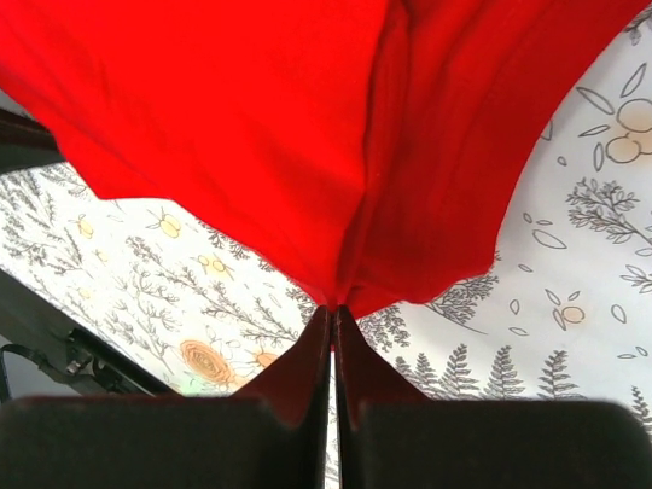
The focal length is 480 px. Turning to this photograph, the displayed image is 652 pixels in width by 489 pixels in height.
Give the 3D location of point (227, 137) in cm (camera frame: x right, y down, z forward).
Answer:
(-3.2, -3.5, 15.5)

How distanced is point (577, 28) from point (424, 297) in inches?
3.67

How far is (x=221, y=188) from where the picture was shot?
0.163m

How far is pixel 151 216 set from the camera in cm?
23.7

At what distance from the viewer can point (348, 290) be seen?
15.2 cm

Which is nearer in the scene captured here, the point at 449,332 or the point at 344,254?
the point at 344,254

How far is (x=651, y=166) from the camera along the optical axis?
126mm

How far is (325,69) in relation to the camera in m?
0.130

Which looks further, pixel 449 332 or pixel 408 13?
pixel 449 332

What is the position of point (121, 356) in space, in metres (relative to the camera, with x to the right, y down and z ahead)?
(-0.155, 0.085, 0.359)

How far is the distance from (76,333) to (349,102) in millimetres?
322

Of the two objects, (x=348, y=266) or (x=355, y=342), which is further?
(x=348, y=266)

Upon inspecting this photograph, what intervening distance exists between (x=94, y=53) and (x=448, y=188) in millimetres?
129

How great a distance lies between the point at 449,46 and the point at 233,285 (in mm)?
159

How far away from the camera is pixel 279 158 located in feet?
0.486

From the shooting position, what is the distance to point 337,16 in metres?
0.121

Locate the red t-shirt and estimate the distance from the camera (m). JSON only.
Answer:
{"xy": [252, 92], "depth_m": 0.144}

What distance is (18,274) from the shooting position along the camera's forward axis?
345 millimetres
